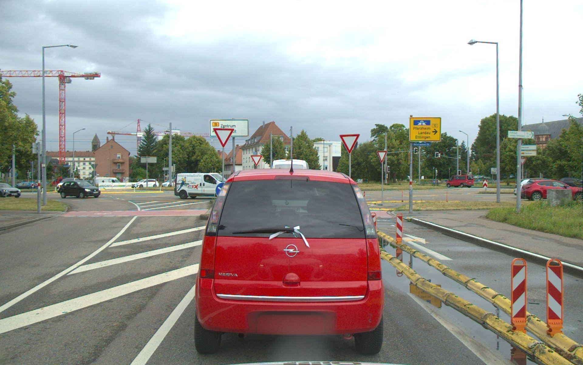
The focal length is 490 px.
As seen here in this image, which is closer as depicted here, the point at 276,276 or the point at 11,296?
the point at 276,276

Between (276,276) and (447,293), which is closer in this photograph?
(276,276)

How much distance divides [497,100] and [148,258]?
87.5 feet

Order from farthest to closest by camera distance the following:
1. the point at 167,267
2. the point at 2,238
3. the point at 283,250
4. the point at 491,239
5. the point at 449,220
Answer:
the point at 449,220 → the point at 2,238 → the point at 491,239 → the point at 167,267 → the point at 283,250

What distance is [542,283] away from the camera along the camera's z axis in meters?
7.58

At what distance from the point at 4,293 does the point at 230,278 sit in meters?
4.76

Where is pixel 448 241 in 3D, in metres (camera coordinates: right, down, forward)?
(3.99, 1.56, 12.90)

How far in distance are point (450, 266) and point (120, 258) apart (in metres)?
6.43

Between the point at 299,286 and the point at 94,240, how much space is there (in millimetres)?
10976

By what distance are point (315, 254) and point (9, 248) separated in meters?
11.0

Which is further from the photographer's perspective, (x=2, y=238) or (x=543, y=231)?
(x=2, y=238)

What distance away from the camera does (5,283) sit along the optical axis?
7.64 metres

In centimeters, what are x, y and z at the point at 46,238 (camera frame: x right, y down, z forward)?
(-717, 161, 1410)

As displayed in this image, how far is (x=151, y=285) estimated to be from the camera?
7.12m

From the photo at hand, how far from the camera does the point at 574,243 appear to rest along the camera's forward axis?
1138 cm

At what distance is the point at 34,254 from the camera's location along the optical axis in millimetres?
10857

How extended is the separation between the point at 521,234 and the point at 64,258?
37.2 feet

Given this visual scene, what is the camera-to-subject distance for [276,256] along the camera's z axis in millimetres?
3889

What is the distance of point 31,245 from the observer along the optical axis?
12.4 m

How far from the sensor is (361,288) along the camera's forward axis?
3925mm

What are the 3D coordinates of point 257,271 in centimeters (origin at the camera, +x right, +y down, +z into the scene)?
(-31, 70, 392)

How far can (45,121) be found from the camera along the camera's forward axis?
3095cm

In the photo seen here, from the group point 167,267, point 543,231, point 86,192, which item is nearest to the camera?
point 167,267
